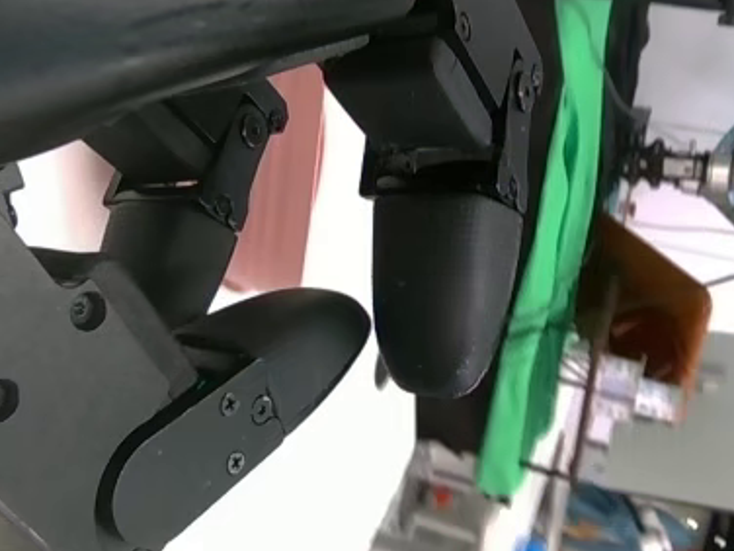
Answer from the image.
Can you see whether the point at (207, 278) or the point at (63, 190) is farther from the camera?
The point at (63, 190).

Can you see whether the point at (531, 518) or the point at (243, 364) is farther from the camera?
The point at (531, 518).

Can you see whether the point at (203, 133) or the point at (645, 395) is farther from the camera?
The point at (645, 395).

please estimate depth for the point at (717, 4)
~762 millimeters.

